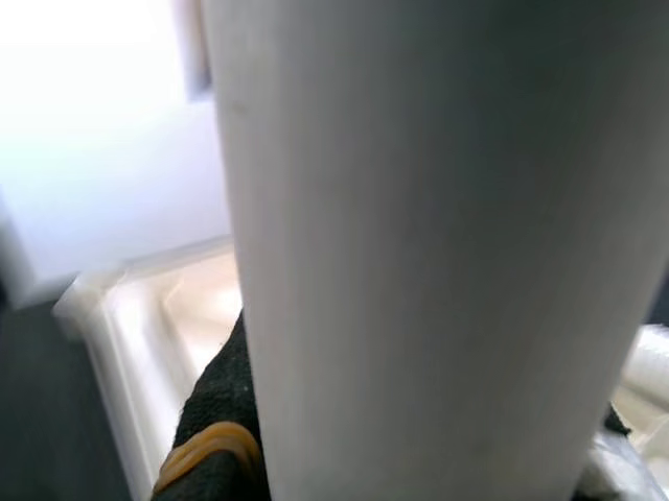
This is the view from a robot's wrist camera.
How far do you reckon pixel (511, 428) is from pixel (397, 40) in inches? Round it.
~2 inches
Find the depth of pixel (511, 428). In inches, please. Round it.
~2 inches
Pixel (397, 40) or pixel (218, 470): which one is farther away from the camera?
pixel (218, 470)
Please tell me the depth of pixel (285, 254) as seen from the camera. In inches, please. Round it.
~2 inches
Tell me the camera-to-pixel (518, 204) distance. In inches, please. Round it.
~2 inches
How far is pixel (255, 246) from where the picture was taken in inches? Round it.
~2 inches
